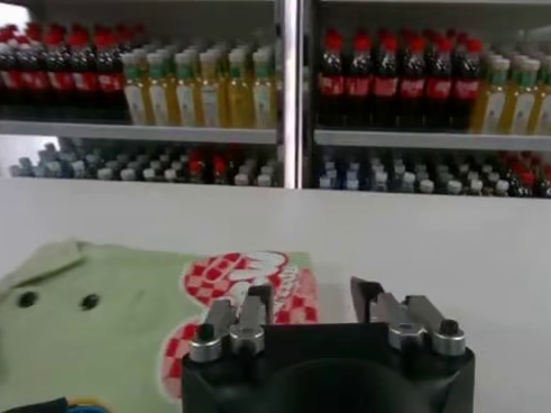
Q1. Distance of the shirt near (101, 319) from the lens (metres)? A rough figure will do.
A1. 0.28 m

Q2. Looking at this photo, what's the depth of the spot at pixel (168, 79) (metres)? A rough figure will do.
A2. 1.06 m

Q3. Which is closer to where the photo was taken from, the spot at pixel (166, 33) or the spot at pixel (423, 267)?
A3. The spot at pixel (423, 267)

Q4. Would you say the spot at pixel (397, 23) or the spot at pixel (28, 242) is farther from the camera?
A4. The spot at pixel (397, 23)

